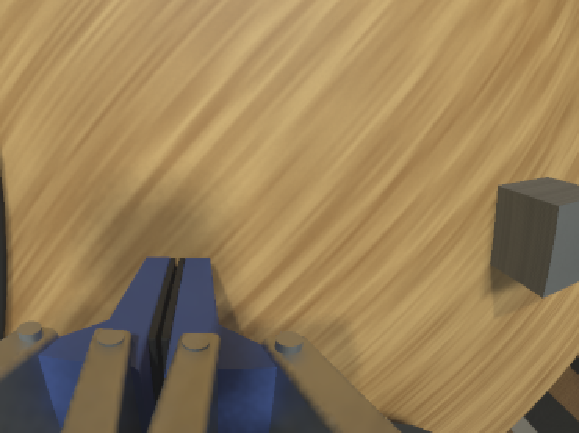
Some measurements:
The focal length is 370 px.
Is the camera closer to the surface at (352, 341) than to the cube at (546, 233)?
no

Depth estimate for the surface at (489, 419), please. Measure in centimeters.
15.9

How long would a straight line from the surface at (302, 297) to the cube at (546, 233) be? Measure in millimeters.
79

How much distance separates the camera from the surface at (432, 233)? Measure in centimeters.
11.6

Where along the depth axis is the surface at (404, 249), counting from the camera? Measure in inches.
4.5

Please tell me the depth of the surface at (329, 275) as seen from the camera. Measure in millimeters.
113

